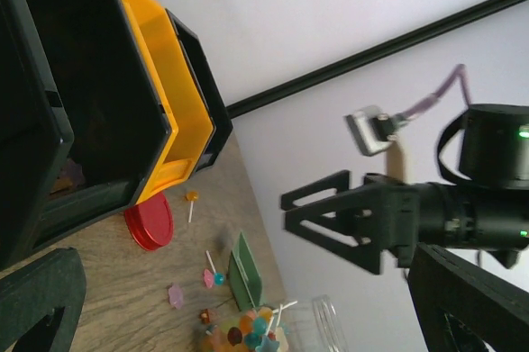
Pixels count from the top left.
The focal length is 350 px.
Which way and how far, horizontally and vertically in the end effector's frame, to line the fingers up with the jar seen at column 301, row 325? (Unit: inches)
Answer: 2.0 right, then 8.3 down
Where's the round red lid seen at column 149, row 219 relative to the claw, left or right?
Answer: left
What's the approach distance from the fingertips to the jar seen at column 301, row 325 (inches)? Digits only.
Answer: 5.6
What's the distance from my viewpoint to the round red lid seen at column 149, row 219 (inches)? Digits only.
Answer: 12.3
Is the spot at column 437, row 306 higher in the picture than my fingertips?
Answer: no
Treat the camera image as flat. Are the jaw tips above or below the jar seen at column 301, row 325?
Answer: above
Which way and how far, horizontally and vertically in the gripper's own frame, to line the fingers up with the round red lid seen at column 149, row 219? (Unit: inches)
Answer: 3.3 left, then 4.9 down
